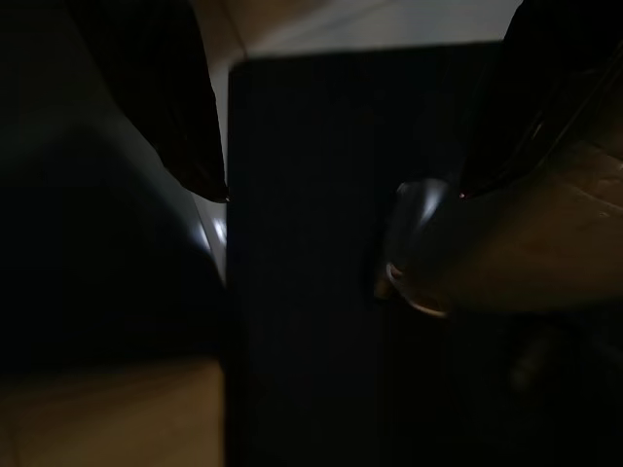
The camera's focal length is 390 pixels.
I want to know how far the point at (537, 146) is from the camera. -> 0.083 metres.
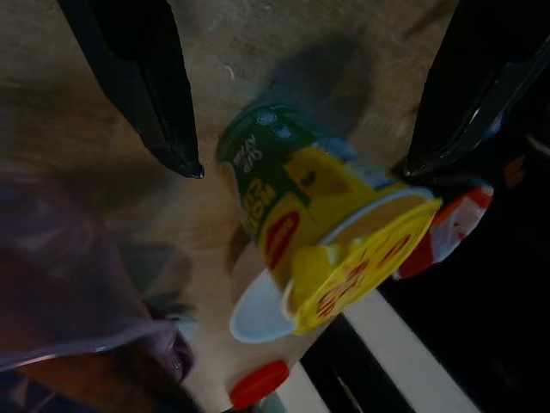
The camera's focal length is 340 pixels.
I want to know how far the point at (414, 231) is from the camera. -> 0.141 metres.
